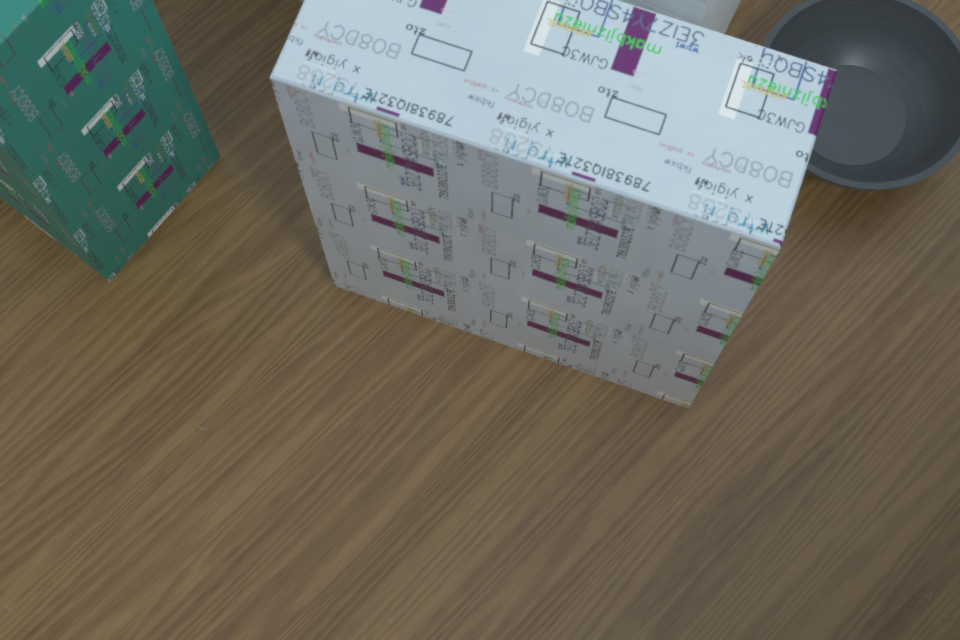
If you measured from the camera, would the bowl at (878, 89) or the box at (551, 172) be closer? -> the box
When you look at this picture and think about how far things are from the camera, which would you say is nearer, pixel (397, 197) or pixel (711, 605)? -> pixel (397, 197)
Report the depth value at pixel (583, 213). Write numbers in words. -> four hundred forty-two millimetres
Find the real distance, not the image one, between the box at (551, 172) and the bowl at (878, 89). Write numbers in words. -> two hundred seventy-seven millimetres
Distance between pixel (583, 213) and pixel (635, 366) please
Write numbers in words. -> one hundred forty-three millimetres
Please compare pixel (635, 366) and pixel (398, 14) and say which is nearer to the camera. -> pixel (398, 14)
